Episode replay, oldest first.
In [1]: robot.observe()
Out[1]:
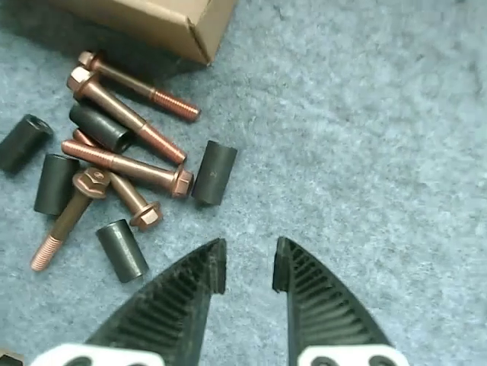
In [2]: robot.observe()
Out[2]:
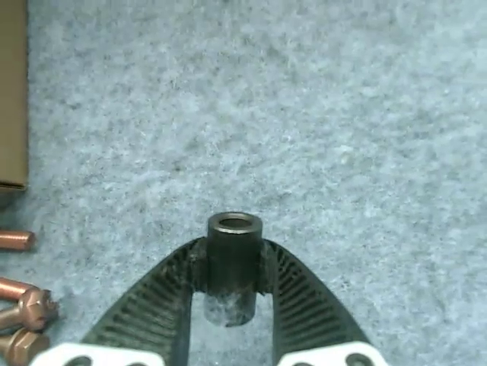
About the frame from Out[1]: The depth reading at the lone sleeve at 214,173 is 189 millimetres.
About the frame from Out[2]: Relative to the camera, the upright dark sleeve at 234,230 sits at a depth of 107 millimetres.
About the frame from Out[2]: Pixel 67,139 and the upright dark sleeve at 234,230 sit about 131 millimetres from each other.
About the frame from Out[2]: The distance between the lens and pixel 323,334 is 82 millimetres.
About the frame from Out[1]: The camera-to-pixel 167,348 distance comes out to 77 millimetres.
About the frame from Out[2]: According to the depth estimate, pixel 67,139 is 188 millimetres from the camera.
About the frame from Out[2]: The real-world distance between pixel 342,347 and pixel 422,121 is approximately 121 millimetres.
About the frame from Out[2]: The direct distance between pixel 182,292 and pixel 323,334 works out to 39 millimetres.
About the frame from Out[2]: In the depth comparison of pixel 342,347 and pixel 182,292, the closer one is pixel 342,347.
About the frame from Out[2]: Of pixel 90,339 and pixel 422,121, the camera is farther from pixel 422,121.
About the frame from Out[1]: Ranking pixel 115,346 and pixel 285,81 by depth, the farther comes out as pixel 285,81.
